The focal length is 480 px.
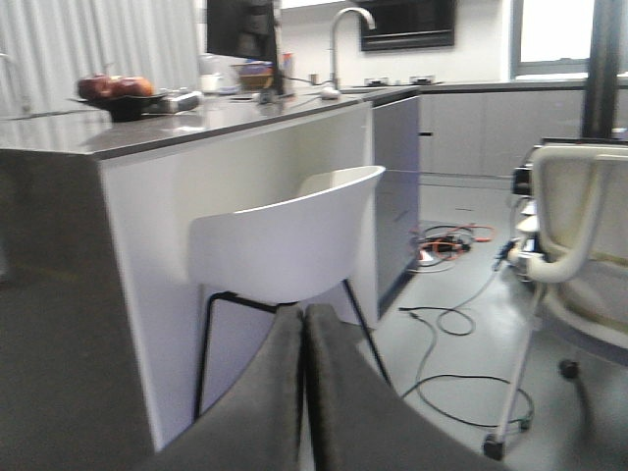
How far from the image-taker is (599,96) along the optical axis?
6.337 ft

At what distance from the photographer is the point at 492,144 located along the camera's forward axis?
3.943 m

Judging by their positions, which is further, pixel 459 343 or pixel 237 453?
pixel 459 343

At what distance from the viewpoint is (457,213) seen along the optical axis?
3464 millimetres

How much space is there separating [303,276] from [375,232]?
0.762 metres

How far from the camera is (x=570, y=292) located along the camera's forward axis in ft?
3.732

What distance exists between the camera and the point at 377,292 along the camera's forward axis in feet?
6.608

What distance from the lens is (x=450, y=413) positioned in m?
1.485

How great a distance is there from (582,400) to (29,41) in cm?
381.5

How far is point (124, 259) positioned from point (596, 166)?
2.908 feet

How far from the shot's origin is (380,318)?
2.070 m

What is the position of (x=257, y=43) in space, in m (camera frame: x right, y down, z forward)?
(-0.183, -0.682, 1.955)

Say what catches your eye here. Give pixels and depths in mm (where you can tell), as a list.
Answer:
- dark grey countertop [195,113]
- black flat monitor [240,27]: 1826 mm

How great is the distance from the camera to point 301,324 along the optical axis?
0.104m

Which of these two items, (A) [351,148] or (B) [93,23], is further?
(B) [93,23]

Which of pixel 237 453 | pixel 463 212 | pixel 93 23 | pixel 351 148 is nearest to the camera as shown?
pixel 237 453

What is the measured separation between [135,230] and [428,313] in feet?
5.093

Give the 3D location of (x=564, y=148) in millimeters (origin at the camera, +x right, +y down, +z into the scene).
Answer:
(520, -129, 975)
